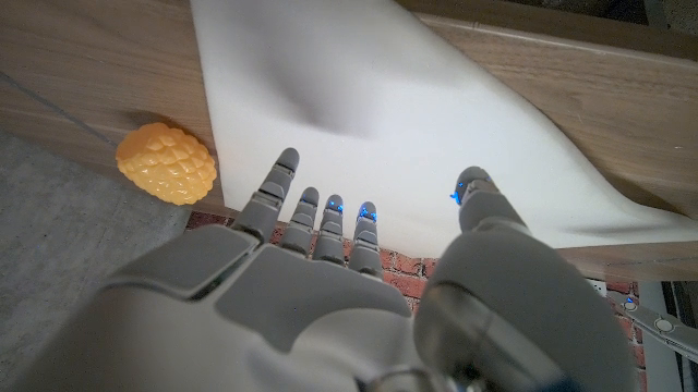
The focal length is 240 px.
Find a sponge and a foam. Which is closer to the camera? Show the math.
Sponge: pixel (166, 161), depth ≈ 27.9 cm
Foam: pixel (370, 98), depth ≈ 20.0 cm
Comparison: 20.0 < 27.9
Answer: foam
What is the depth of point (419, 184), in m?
0.327
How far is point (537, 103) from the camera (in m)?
0.182
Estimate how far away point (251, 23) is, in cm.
15.8
